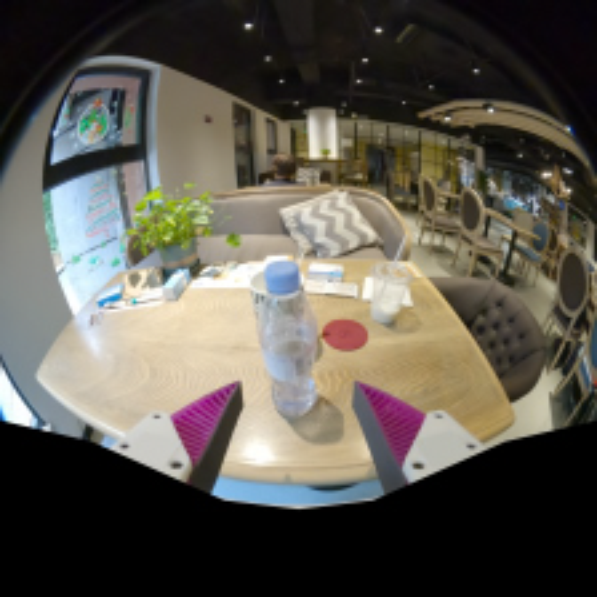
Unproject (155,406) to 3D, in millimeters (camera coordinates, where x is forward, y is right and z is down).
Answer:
(295, -236, 179)

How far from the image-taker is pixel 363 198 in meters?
1.41

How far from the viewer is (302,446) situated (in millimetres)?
260

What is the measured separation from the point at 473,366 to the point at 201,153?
117.79 inches

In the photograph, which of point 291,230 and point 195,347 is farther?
point 291,230

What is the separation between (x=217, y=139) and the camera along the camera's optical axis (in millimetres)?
2466

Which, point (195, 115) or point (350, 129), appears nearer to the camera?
point (195, 115)

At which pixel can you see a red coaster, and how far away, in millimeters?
(347,334), 445 millimeters

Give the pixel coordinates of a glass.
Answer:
(387,299)

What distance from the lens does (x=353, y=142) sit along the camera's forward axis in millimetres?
4886

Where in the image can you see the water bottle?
[286,337]

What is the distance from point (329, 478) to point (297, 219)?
1369mm

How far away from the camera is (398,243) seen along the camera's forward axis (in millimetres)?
1154

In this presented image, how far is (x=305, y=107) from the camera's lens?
402.8cm

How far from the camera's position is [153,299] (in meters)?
0.56

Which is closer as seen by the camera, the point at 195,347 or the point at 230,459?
the point at 230,459

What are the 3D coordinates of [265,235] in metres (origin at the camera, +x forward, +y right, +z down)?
(1.509, -0.232, -0.410)

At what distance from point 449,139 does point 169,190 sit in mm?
6634

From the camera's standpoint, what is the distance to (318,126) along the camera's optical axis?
410.6 centimetres

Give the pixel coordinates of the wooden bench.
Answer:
(161, 361)

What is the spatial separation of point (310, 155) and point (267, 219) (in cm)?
399.7
